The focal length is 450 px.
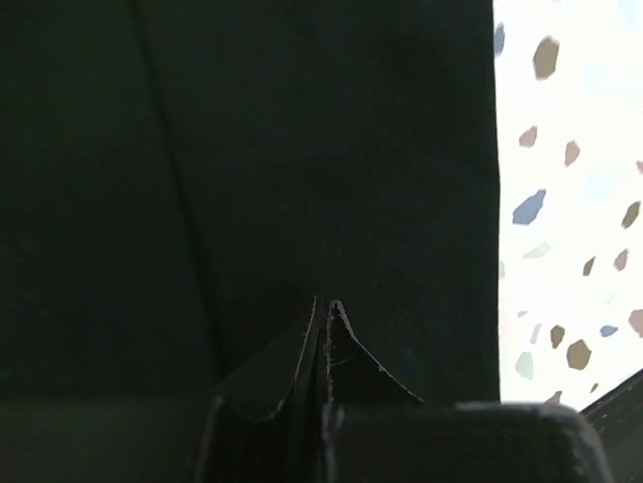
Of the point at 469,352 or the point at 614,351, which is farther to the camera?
the point at 614,351

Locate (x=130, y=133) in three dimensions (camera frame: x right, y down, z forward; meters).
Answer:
(-0.057, -0.032, 0.136)

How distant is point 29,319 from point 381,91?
13.5 cm

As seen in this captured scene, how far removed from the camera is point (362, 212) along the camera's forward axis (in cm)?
16.3

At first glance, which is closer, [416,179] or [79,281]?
[79,281]

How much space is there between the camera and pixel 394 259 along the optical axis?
0.17m

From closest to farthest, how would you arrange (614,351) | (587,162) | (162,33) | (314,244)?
(162,33), (314,244), (587,162), (614,351)

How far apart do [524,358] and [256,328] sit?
0.13 m

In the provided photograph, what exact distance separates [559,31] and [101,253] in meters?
0.19

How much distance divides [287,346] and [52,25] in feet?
0.35

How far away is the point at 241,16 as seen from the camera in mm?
136

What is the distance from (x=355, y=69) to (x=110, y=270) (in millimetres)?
103

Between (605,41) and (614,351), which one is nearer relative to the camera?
(605,41)

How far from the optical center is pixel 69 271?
14.1 cm

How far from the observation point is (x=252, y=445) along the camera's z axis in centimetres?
4.6

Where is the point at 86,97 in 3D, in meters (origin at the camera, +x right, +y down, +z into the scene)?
(-0.067, -0.041, 0.131)

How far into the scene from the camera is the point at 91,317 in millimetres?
147

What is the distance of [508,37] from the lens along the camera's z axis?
0.16 meters

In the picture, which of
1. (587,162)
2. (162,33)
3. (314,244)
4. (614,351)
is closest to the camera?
(162,33)

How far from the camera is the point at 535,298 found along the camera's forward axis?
0.662 feet

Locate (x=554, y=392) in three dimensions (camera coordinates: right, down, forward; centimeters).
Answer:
(11.9, 7.7, 22.2)

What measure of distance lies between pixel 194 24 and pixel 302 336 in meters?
0.10

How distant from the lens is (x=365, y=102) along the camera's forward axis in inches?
6.05
